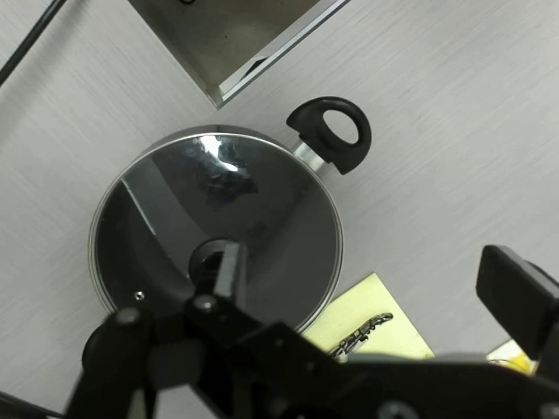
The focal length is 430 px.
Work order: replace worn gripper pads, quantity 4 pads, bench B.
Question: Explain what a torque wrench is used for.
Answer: A torque wrench is used to tighten a bolt or nut to a set torque.

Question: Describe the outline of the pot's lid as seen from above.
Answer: Round, like a circle.

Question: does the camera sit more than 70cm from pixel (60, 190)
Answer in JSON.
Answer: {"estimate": false}

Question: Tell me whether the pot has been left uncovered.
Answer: No, the pot has a lid on it.

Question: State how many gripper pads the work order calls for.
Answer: The work order calls for 4 pads.

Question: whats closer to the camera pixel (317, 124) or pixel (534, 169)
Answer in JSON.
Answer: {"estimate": "pixel (317, 124)"}

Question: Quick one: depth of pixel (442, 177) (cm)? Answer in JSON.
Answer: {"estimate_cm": 54.0}

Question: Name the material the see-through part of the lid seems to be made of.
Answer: Tinted glass.

